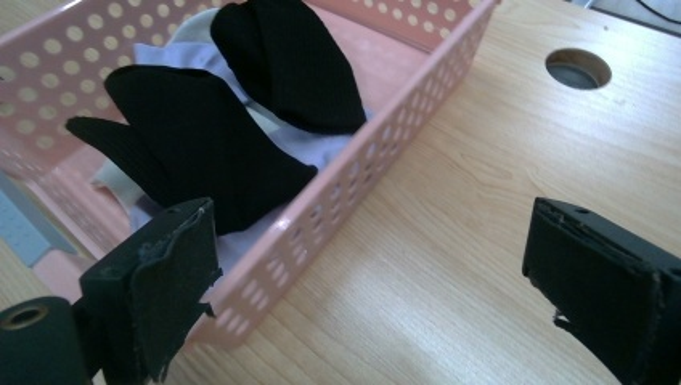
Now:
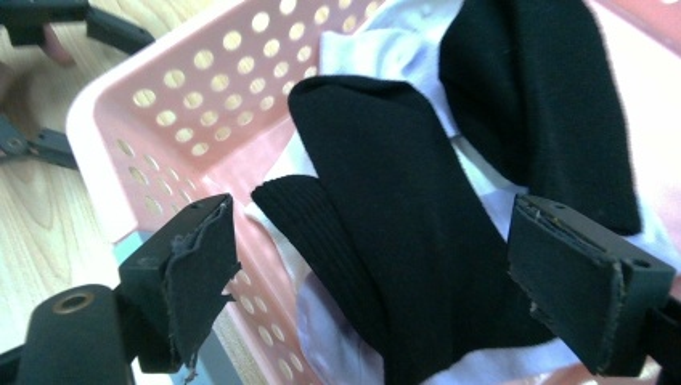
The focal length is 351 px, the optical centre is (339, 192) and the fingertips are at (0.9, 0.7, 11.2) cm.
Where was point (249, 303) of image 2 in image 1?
[83, 222]
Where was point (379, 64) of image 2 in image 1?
[186, 64]
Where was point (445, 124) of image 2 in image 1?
[239, 95]
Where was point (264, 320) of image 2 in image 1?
[94, 229]
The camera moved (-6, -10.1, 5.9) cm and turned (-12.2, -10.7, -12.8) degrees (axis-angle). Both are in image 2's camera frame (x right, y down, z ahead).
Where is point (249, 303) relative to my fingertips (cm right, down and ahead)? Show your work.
Same point in image 1: (83, 222)
Lens distortion: small
Corrected for the turn = (83, 222) rotated by (12.2, 10.7, 12.8) degrees = (176, 102)
Parallax in y = 102 − 303 = -201 px
Pixels from centre = 102 − 192 = -90 px
Depth = (focal length × move down − pixels from centre × move ahead) ÷ parallax = (351 × (-10.1) − (-90) × 5.9) ÷ (-201) = (-3545.1 − (-531)) ÷ (-201) = -3014.1 ÷ (-201) = 15.0 cm
Right of the camera = (x − centre x) × depth ÷ focal length = (249 − 339) × 15.0 ÷ 351 = -3.8 cm
Down from the camera = (y − centre y) × depth ÷ focal length = (303 − 192) × 15.0 ÷ 351 = 4.7 cm
Offset = (right, down, depth) − fingertips = (-3.8, 4.7, 15.0) − (0.9, 0.7, 11.2) = (-4.7, 4.0, 3.8) cm
Would closing now pinch that exact spot? no
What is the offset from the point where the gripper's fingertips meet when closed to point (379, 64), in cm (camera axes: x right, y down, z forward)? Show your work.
Same point in image 1: (186, 64)
Lens distortion: small
Corrected for the turn = (186, 64) rotated by (12.2, 10.7, 12.8) degrees = (288, -45)
Parallax in y = -45 − 64 = -109 px
Pixels from centre = -45 − 192 = -237 px
Depth = (focal length × move down − pixels from centre × move ahead) ÷ parallax = (351 × (-10.1) − (-237) × 5.9) ÷ (-109) = (-3545.1 − (-1398.3)) ÷ (-109) = -2146.8 ÷ (-109) = 19.7 cm
Right of the camera = (x − centre x) × depth ÷ focal length = (379 − 339) × 19.7 ÷ 351 = 2.2 cm
Down from the camera = (y − centre y) × depth ÷ focal length = (64 − 192) × 19.7 ÷ 351 = -7.2 cm
Offset = (right, down, depth) − fingertips = (2.2, -7.2, 19.7) − (0.9, 0.7, 11.2) = (1.3, -7.9, 8.5) cm
Would closing now pinch that exact spot? no
